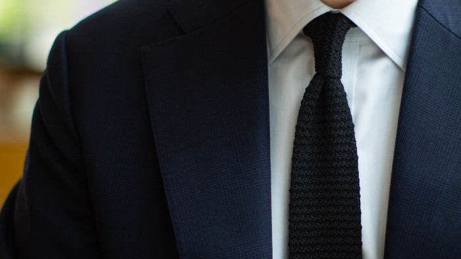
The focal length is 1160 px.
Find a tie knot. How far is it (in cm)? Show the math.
Position in the image: (328, 41)
Endpoints: (327, 76), (329, 11)
Size in the image = √((329 - 327)² + (76 - 11)²) = 65 px
Physical size ≈ 5.4 cm
Depth = focal length · physical size / size in the image = 1160 · 5.4 / 65 = 96.4 cm
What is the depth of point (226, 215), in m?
0.94
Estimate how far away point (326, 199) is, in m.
0.94
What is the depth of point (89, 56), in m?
1.02
